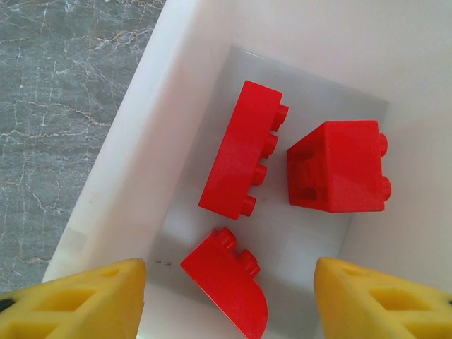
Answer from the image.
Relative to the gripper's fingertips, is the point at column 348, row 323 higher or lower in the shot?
The point at column 348, row 323 is lower in the shot.

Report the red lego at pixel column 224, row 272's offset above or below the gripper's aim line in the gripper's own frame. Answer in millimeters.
You'd move 24 millimeters down.

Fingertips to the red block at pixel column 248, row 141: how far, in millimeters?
Close to 58 millimeters.

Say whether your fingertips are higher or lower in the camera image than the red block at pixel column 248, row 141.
The fingertips are lower in the camera image.

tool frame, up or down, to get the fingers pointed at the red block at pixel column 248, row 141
Move the gripper up.

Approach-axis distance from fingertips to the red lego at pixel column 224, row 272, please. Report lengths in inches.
The red lego at pixel column 224, row 272: 0.9 inches.

